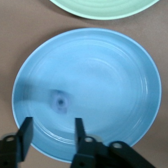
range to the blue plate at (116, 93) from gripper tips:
4.5 inches.
